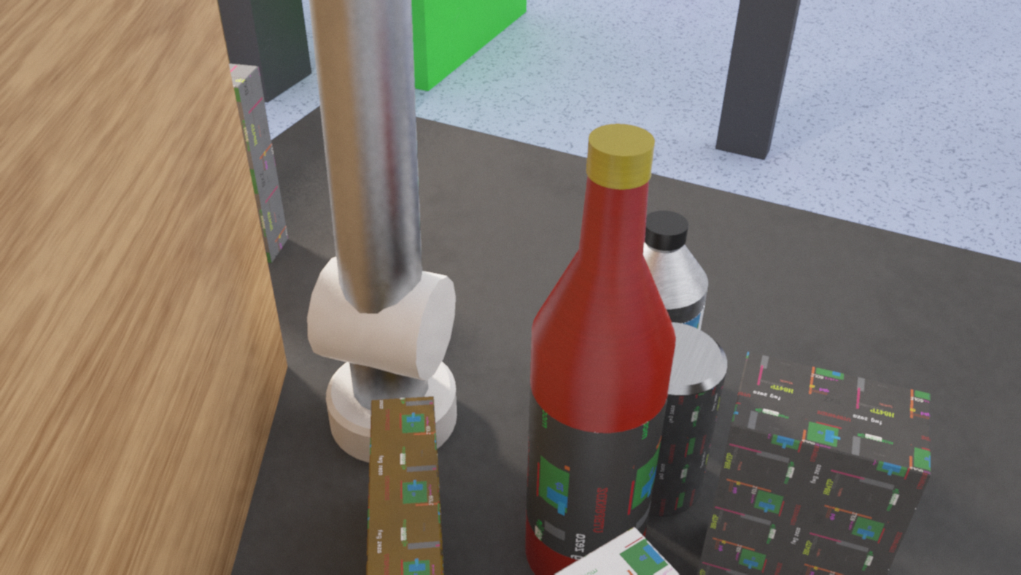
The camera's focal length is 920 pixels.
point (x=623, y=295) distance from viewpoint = 442 millimeters
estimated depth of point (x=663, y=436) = 566 millimeters
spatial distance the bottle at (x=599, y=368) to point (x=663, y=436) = 136 millimeters
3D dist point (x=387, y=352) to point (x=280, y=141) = 503 millimeters
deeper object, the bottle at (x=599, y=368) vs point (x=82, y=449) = The bottle at (x=599, y=368)
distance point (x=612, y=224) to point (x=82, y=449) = 247 millimeters
